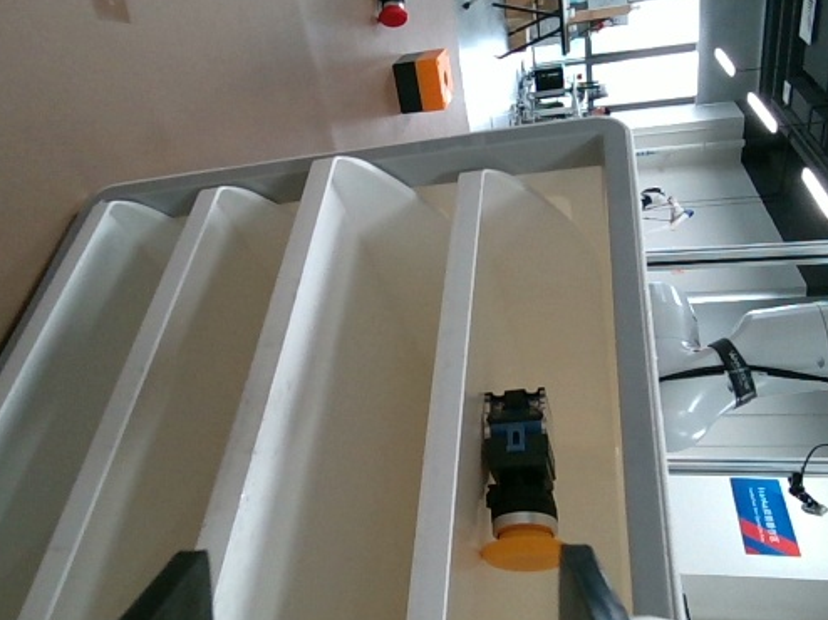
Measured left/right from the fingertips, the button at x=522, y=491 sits 0.05m right.
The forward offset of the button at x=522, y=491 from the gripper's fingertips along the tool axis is 0.09m.
